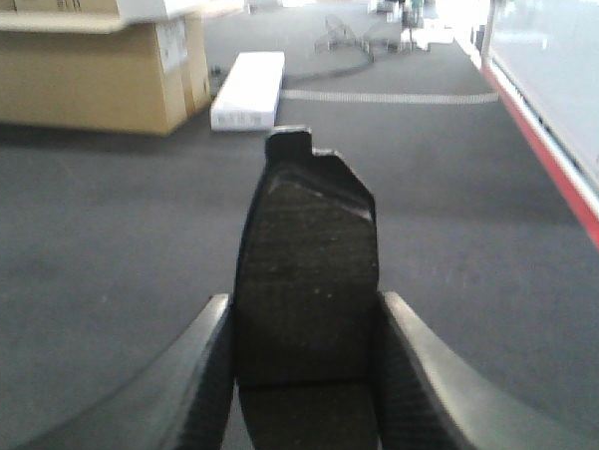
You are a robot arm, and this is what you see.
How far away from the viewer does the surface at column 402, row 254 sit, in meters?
0.654 m
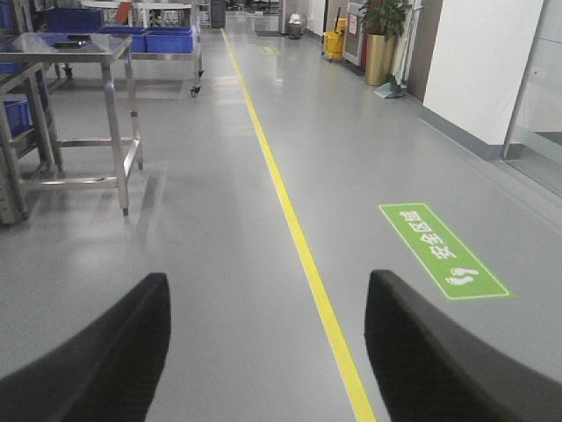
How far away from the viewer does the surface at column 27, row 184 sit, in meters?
2.009 m
